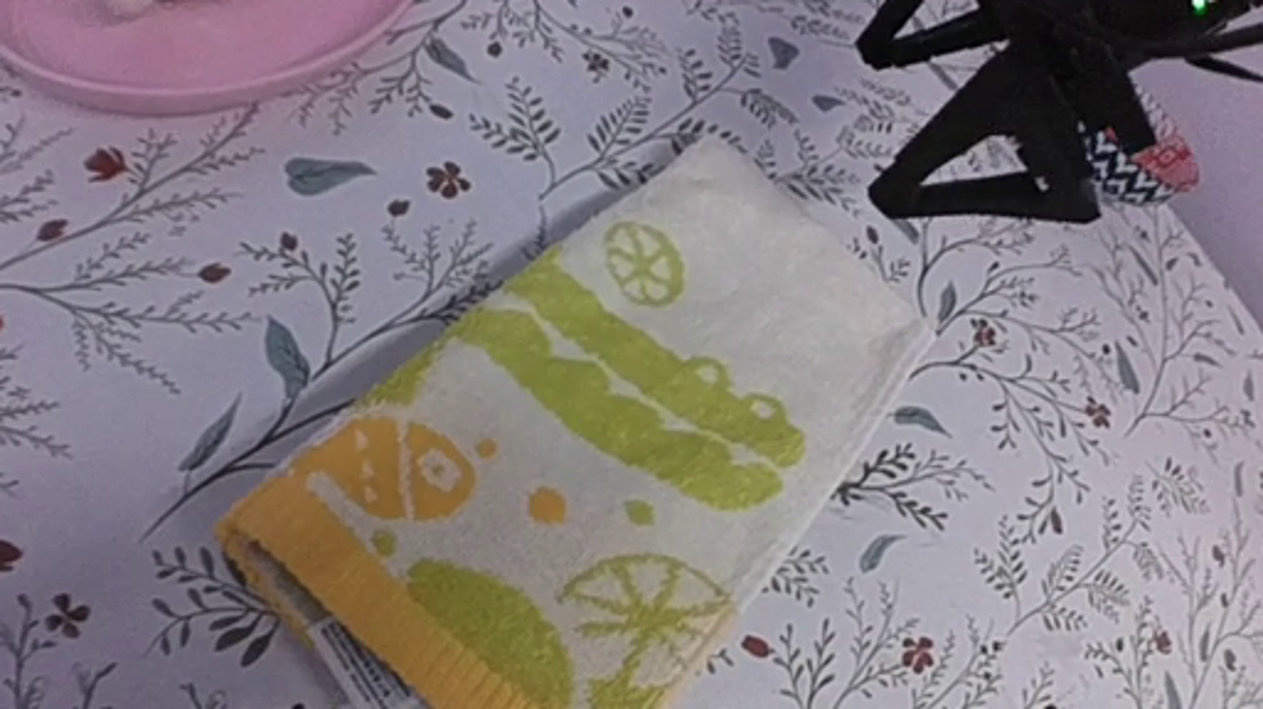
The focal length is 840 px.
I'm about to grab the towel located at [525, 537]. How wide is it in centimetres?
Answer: 11.6 centimetres
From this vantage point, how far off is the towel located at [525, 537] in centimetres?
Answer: 22.1 centimetres
